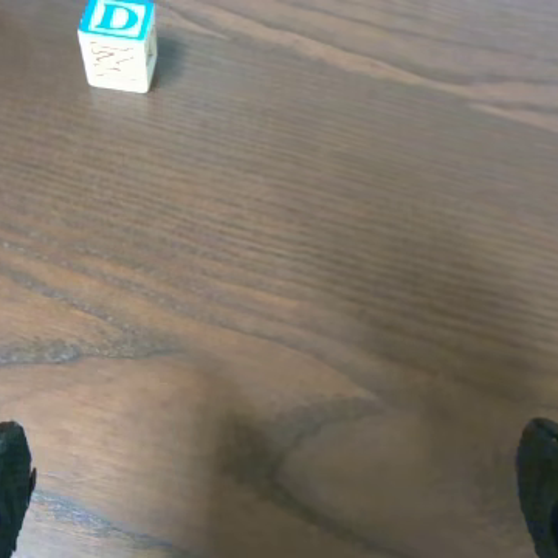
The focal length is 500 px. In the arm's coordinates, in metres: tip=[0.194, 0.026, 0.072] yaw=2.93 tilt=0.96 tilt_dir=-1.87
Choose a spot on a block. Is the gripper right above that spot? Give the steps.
Block: at (118, 30)
Where the gripper would land: (234, 508)
Gap right in the picture ≈ -0.062 m
Gap up in the picture ≈ 0.189 m
Picture right, in the arm's axes = (cos(yaw), sin(yaw)) = (cos(2.93), sin(2.93)) = (-0.978, 0.210)
Picture up, in the arm's axes = (-sin(yaw), cos(yaw)) = (-0.210, -0.978)
Move = gap right * picture right + gap up * picture up = -0.062 * (-0.978, 0.210) + 0.189 * (-0.210, -0.978) = (0.021, -0.198) m
Goal = tip + move = (0.194, 0.026) + (0.021, -0.198) = (0.215, -0.172) m
Distance to move = sqrt(0.021^2 + (-0.198)^2) = 0.199 m
Lined up (within 0.02 m)? 0.199 >= 0.02, so no
